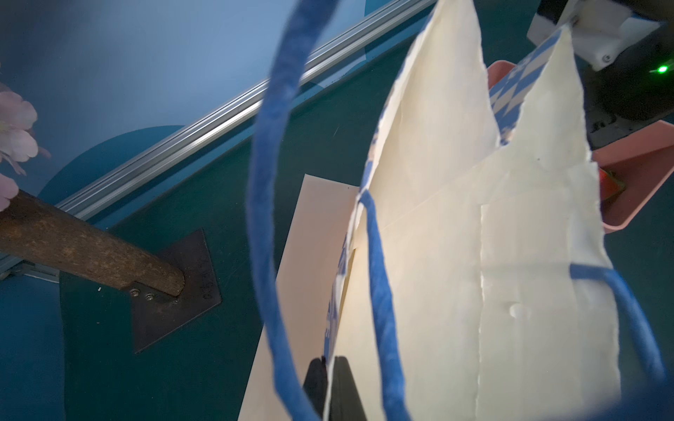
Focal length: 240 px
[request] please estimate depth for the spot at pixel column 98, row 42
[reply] 30.7 cm
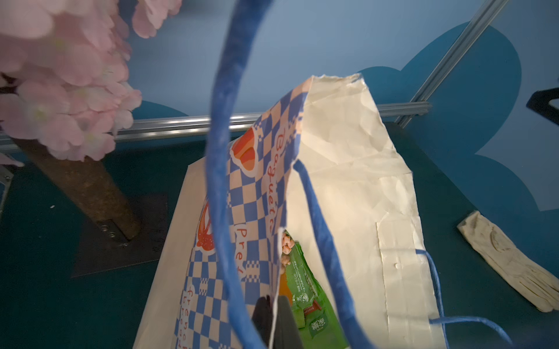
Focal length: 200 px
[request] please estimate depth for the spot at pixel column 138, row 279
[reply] 32.8 cm
